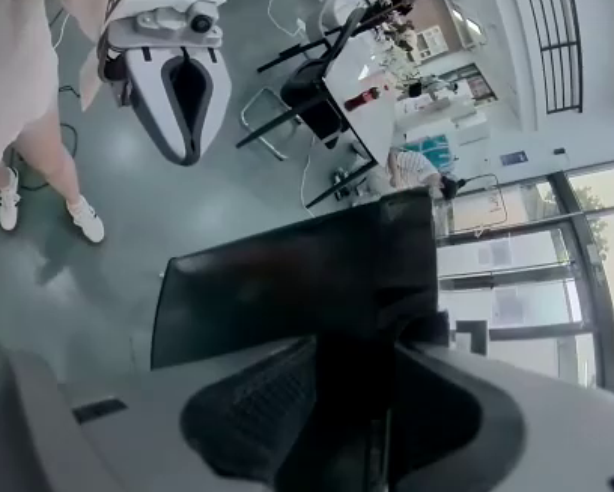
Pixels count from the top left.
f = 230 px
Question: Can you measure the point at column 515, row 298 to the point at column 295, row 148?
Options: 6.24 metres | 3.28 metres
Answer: 3.28 metres

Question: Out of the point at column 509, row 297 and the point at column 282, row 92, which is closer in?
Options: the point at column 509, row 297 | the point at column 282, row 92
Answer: the point at column 282, row 92

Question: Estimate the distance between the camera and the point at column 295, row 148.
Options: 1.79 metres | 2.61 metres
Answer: 1.79 metres

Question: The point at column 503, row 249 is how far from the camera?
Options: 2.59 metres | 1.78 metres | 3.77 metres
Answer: 2.59 metres

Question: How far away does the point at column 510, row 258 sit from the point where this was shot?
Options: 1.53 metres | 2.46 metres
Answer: 2.46 metres

